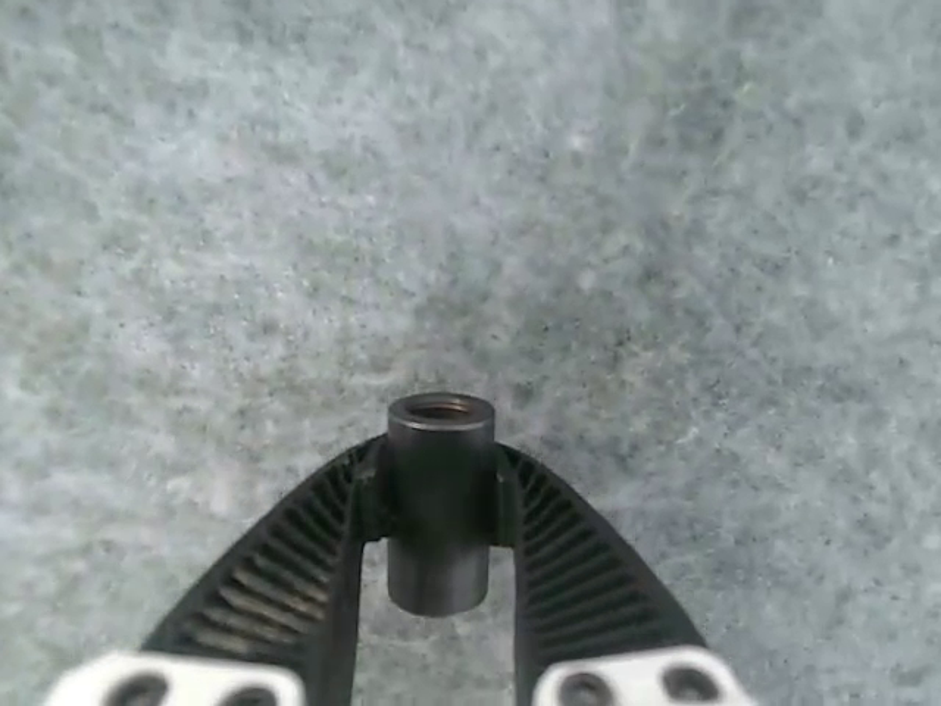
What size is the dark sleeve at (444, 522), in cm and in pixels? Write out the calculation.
Physical span ≈ 4.0 cm
Opposite edges: (440, 393), (447, 615)
Apparent span = √((447 − 440)² + (615 − 393)²) = 222 px
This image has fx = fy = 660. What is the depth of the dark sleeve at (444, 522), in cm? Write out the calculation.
Depth = focal length × physical span ÷ apparent span = 660 × 4.0 ÷ 222 = 11.9 cm
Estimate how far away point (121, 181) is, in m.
0.130
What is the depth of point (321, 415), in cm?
13.6
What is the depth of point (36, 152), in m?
0.128
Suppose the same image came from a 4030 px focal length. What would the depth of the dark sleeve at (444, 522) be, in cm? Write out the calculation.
Depth = focal length × physical span ÷ apparent span = 4030 × 4.0 ÷ 222 = 72.6 cm
